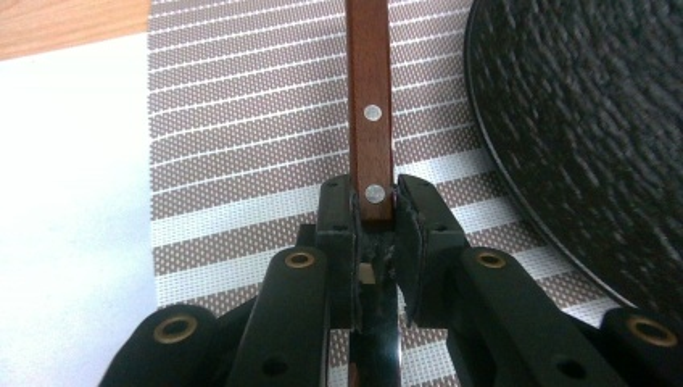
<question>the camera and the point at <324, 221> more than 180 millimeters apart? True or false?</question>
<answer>False.</answer>
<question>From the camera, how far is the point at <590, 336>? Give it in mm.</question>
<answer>61</answer>
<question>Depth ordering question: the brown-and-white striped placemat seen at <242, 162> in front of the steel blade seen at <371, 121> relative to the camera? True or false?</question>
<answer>False.</answer>
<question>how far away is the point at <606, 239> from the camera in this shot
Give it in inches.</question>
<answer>4.5</answer>
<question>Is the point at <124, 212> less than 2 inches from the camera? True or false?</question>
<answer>False.</answer>
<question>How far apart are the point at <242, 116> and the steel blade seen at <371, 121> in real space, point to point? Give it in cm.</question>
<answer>8.1</answer>
